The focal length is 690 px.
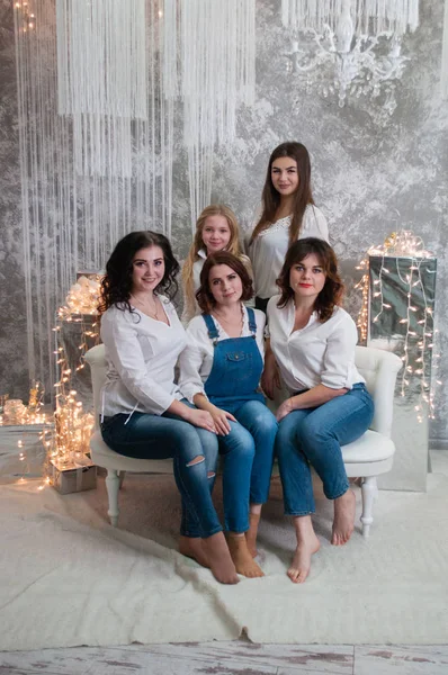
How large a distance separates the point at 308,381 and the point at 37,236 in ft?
6.23

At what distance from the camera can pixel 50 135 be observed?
11.5ft

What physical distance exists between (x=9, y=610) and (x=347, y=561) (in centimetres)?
107

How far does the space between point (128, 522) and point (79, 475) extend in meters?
0.40

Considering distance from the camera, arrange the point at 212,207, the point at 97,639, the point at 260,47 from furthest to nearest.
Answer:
the point at 260,47
the point at 212,207
the point at 97,639

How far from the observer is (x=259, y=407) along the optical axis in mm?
2363

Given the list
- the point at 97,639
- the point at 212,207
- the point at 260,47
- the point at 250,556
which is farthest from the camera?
the point at 260,47

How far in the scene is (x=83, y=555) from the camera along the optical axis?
2326 millimetres

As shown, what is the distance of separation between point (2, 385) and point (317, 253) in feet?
7.31

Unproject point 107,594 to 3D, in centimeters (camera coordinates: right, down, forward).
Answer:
(-35, 77, 206)

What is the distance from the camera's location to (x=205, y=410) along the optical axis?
2322 mm

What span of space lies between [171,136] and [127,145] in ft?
0.86

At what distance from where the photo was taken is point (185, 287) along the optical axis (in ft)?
9.02

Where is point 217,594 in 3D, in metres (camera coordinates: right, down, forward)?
(-0.02, 0.75, 2.02)

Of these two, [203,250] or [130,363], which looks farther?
[203,250]

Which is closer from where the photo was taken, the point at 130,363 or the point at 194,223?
the point at 130,363

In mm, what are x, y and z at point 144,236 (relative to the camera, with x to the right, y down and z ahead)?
(-269, -341, 2338)

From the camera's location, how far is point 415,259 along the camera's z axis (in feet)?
9.45

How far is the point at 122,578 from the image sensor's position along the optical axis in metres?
2.16

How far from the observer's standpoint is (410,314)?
9.52ft

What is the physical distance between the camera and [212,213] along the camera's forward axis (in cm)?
268

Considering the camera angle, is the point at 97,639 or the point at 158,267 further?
the point at 158,267

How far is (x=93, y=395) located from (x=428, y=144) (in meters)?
2.05
